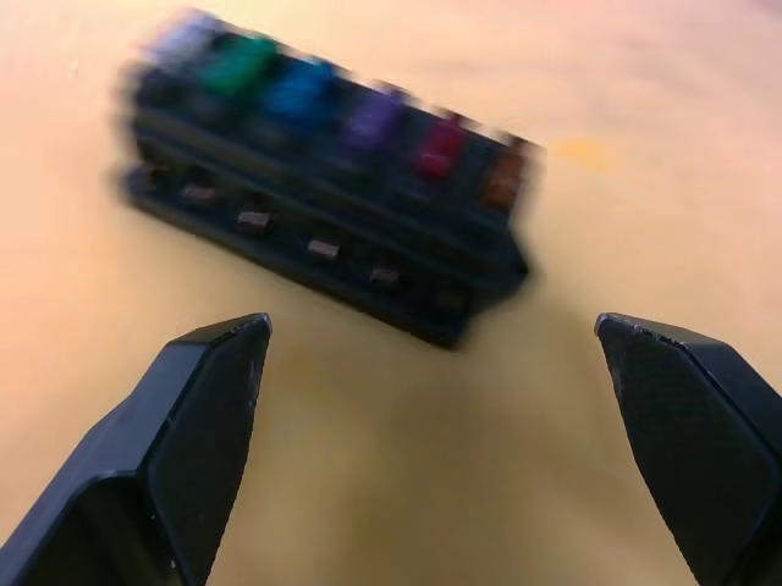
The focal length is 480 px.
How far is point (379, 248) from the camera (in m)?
0.118
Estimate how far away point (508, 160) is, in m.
0.118
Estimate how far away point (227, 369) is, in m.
0.078
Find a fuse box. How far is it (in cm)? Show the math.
Pixel: (324, 231)
Edges: (132, 102), (527, 261)
Size in pixels = sqrt((527 - 132)^2 + (261 - 102)^2) = 426 px
Actual size: about 10.4 cm
Depth = focal length * actual size / size in pixels = 480 * 10.4 / 426 = 11.7 cm
